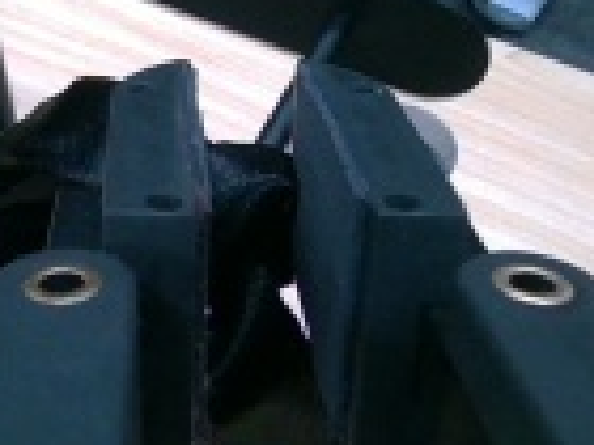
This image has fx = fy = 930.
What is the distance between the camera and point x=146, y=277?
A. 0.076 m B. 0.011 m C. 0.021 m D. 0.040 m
A.
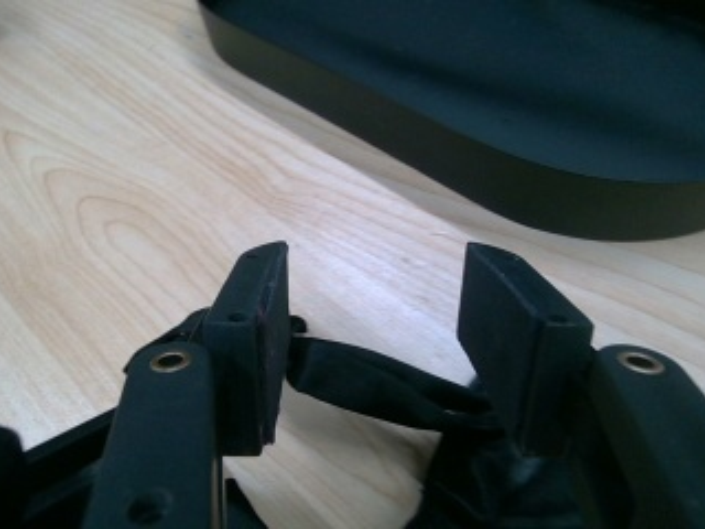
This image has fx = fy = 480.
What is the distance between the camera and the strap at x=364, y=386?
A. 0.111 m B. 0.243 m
A.
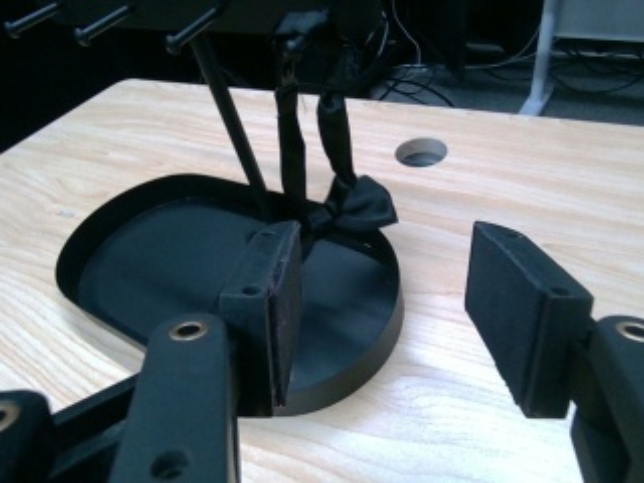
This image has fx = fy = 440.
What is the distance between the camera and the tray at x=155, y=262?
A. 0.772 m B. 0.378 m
B.
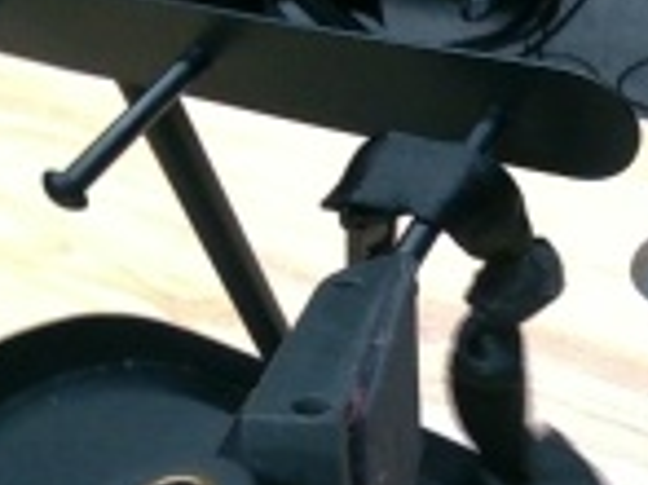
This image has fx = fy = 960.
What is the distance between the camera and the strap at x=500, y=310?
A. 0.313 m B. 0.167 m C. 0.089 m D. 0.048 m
B.
